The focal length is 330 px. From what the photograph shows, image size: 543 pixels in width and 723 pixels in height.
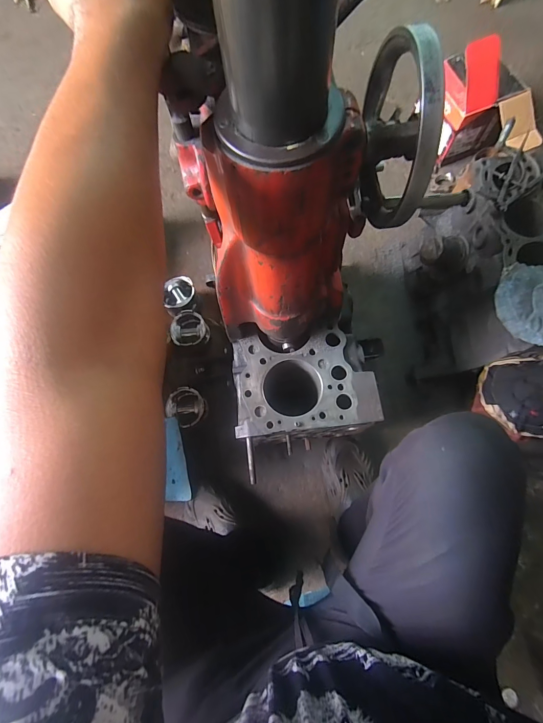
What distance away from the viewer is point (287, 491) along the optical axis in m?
0.775

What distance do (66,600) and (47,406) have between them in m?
0.068

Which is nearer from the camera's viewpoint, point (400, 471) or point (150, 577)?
point (150, 577)

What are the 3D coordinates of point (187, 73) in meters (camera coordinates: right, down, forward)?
(-0.062, -0.213, 0.248)

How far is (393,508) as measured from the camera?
409mm

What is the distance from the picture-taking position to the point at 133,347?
0.539ft

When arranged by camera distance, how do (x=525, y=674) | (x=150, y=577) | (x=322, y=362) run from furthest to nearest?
(x=525, y=674), (x=322, y=362), (x=150, y=577)

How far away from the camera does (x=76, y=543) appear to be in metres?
0.113

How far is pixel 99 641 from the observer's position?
106 millimetres

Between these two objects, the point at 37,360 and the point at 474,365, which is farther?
the point at 474,365

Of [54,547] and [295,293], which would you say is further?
[295,293]

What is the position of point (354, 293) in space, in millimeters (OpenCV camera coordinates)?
(232, -188, 928)

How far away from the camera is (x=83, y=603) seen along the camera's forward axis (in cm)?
10.7

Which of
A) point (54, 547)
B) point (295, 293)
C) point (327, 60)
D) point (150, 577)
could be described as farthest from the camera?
point (295, 293)

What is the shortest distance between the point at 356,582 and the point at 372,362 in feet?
1.739

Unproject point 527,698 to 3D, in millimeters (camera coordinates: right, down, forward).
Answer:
(502, 662, 641)

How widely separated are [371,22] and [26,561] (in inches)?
71.04

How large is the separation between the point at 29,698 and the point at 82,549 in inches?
1.55

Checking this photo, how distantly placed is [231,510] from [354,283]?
2.200 ft

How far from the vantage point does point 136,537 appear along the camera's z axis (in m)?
0.128

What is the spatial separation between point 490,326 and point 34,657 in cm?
77.3

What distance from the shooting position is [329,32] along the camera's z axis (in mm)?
181

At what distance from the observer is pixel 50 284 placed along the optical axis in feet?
0.468
